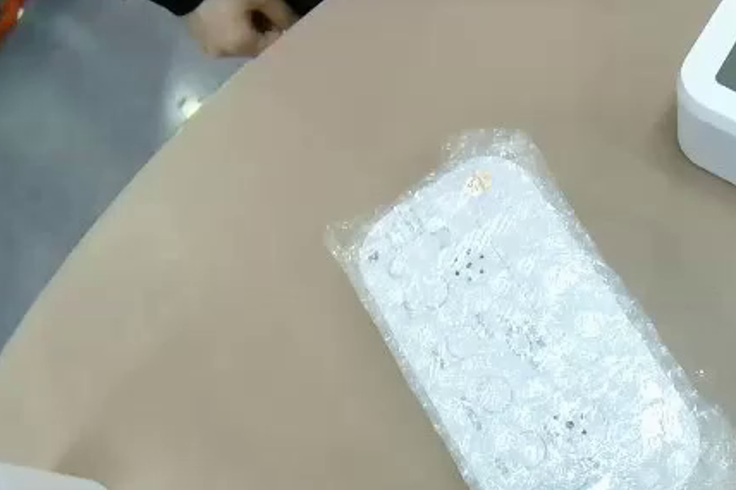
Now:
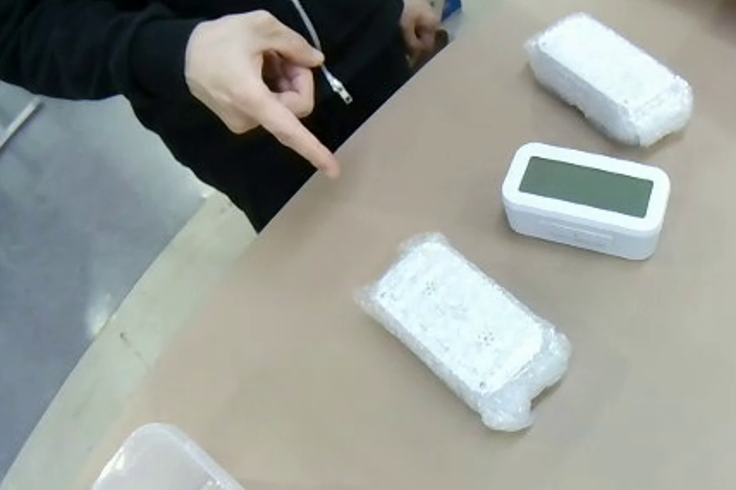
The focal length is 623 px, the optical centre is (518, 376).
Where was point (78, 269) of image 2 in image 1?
[153, 74]
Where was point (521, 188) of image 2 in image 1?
[722, 77]
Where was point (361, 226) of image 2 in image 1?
[394, 87]
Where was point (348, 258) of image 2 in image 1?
[356, 146]
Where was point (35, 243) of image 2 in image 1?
[114, 43]
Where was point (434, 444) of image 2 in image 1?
out of view
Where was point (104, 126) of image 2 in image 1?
out of view
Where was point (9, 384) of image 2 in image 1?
[62, 192]
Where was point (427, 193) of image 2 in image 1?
[527, 45]
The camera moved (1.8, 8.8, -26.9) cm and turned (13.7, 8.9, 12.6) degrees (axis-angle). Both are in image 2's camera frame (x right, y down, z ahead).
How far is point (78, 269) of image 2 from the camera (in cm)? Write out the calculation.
Same point in image 1: (153, 74)
Lens distortion: too large to triangulate
Estimated depth ≈ 168.6 cm
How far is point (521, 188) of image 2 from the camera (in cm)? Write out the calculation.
Same point in image 1: (722, 77)
Lens distortion: too large to triangulate
Estimated depth ≈ 50.4 cm
